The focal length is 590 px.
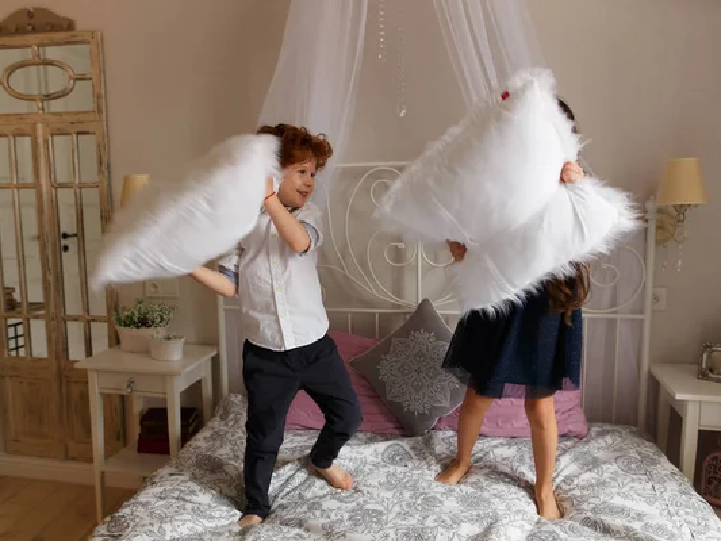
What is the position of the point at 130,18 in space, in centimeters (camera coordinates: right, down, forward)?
(-99, -108, 254)

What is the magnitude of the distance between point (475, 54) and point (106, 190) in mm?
1707

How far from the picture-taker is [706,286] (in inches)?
88.1

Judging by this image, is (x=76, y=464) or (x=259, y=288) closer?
(x=259, y=288)

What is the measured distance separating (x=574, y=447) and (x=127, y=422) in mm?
1971

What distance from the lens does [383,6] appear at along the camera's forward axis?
7.16 feet

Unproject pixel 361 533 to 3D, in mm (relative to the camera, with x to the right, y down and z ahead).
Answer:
(3, 670, 1516)

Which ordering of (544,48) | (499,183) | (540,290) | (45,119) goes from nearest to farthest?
(499,183) → (540,290) → (544,48) → (45,119)

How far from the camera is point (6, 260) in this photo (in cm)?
281

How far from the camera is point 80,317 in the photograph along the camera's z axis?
9.06 ft

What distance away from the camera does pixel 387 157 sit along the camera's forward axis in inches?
93.4

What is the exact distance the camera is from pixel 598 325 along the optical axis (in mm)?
2285

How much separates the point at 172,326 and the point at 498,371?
1.57 m

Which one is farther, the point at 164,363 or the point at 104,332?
the point at 104,332

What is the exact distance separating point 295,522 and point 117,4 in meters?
2.23

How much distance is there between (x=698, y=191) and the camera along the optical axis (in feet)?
6.63

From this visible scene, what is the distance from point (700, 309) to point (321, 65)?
1653 millimetres

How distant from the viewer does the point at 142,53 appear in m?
2.55

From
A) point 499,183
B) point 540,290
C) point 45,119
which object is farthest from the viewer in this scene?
point 45,119

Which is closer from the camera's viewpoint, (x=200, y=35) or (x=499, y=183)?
(x=499, y=183)

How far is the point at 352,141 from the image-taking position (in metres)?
2.39

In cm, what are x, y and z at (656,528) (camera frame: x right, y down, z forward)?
(75, 66, 152)

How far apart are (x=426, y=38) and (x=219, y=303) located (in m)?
1.34
